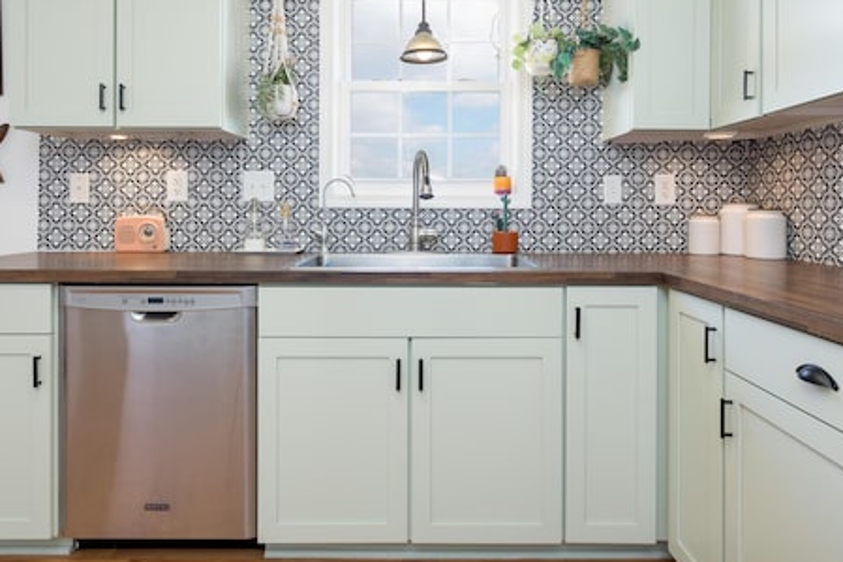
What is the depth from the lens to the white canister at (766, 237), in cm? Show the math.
Edge pixels: (765, 209), (765, 259)
Actual span across the line of sight: about 17.9 cm
Apparent span = 259 - 209 = 50 px
Focal length: about 670 px
Distance from the camera = focal length * actual span / apparent span = 670 * 17.9 / 50 = 239.9 cm
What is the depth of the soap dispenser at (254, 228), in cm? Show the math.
Edge pixels: (254, 199), (254, 252)
Actual span across the line of sight: about 21.8 cm
Apparent span = 252 - 199 = 53 px
Distance from the camera = focal length * actual span / apparent span = 670 * 21.8 / 53 = 275.6 cm
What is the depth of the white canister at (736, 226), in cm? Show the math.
Edge pixels: (737, 202), (737, 256)
Actual span across the line of sight: about 20.2 cm
Apparent span = 256 - 202 = 54 px
Distance from the camera = focal length * actual span / apparent span = 670 * 20.2 / 54 = 250.6 cm
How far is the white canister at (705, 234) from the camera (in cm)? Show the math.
Edge pixels: (704, 212), (704, 255)
Actual span across the line of sight: about 16.4 cm
Apparent span = 255 - 212 = 43 px
Distance from the camera = focal length * actual span / apparent span = 670 * 16.4 / 43 = 255.5 cm
